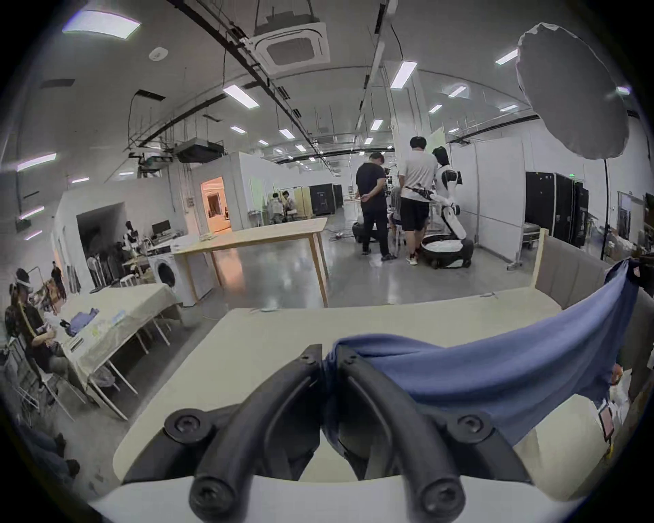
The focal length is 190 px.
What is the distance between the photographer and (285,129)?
5.590 meters

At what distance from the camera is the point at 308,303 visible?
197.4 cm

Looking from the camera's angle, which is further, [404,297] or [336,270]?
[336,270]

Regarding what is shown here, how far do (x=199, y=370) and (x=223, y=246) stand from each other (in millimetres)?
1299

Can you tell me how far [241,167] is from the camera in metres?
5.794

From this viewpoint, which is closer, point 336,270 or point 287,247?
point 336,270

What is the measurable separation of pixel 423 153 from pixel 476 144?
1.369 metres

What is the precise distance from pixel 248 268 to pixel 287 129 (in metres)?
5.230

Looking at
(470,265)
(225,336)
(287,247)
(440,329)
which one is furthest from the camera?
(287,247)

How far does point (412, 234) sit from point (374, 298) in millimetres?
1080

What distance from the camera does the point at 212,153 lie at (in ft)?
17.174

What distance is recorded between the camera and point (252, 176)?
646.8 centimetres

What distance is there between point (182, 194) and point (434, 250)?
308.03 inches

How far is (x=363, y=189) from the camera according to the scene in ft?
8.291

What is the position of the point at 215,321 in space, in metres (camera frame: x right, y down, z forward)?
(-1.169, 0.621, 1.754)

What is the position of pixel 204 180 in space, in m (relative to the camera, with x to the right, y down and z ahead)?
(-4.669, -3.117, 6.007)

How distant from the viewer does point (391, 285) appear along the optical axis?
2.042 metres

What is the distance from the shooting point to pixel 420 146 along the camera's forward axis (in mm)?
1975

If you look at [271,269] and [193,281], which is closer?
[193,281]

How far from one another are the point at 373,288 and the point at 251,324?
1.437 metres

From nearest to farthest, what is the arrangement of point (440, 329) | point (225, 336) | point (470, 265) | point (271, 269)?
point (440, 329), point (225, 336), point (470, 265), point (271, 269)

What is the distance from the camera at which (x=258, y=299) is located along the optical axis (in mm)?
2181

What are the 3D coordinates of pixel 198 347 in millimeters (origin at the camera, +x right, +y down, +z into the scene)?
(-651, 433, 779)
